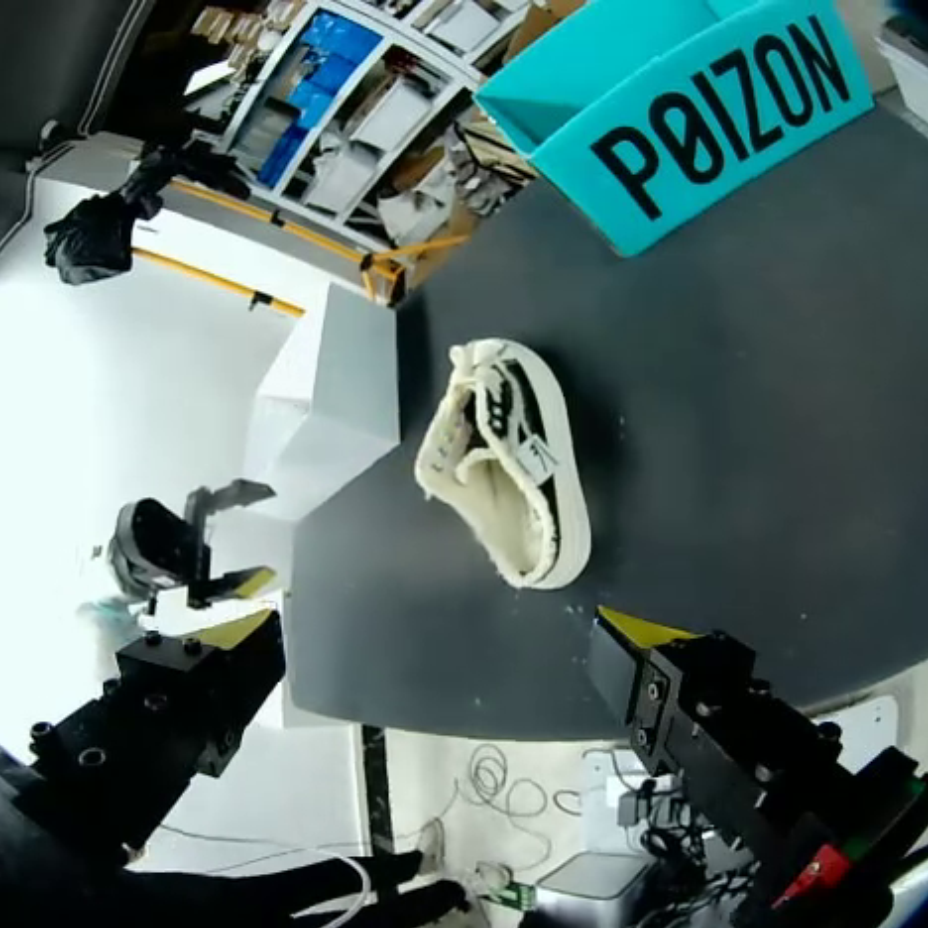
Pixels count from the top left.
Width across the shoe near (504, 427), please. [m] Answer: Best guess: 0.14 m.
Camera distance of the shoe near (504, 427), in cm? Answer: It's about 33 cm away.
